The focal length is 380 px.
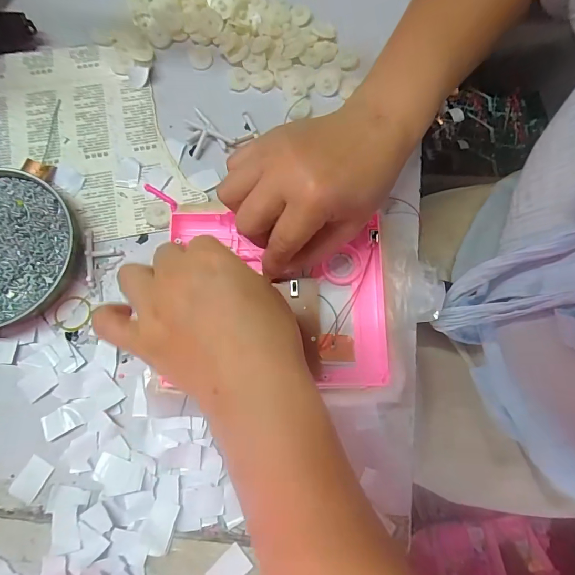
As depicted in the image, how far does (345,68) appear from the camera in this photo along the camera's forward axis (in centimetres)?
37.2

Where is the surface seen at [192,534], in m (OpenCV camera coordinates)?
(-0.070, 0.181, 0.275)

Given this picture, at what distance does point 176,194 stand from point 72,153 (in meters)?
0.110

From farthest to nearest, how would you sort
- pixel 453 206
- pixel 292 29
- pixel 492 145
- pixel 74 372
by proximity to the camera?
pixel 492 145 > pixel 453 206 > pixel 292 29 > pixel 74 372

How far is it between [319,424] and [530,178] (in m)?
0.219

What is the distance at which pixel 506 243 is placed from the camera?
272mm

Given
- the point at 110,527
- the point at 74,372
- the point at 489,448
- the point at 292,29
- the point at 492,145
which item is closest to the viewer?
the point at 110,527

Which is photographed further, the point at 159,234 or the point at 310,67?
the point at 310,67

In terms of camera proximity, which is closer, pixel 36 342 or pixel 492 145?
pixel 36 342

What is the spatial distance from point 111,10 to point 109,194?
20.6 centimetres

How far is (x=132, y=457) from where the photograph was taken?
0.290 meters

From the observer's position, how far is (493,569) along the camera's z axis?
2.541ft

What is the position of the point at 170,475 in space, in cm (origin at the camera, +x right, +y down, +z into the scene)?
(-9.0, 14.4, 28.7)

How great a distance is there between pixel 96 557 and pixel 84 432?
0.086 meters

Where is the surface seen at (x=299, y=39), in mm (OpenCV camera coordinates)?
(12, -248, 375)

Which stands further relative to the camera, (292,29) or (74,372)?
(292,29)

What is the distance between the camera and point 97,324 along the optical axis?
8.39 inches

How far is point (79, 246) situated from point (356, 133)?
0.250 metres

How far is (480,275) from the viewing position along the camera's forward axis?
26.5 cm

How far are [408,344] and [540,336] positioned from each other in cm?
9.4

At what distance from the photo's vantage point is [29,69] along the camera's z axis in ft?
1.200

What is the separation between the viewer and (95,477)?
28.4cm

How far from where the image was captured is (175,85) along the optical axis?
368 mm
